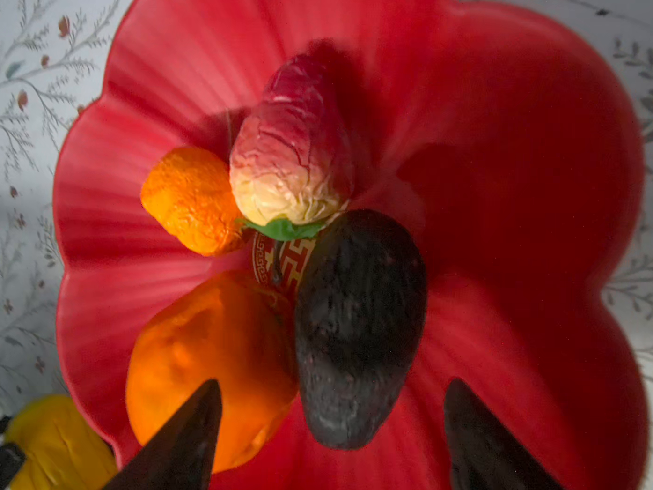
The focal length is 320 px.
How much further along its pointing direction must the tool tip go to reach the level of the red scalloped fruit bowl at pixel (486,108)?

4.5cm along the approach axis.

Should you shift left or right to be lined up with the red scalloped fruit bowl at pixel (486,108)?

My answer: right.

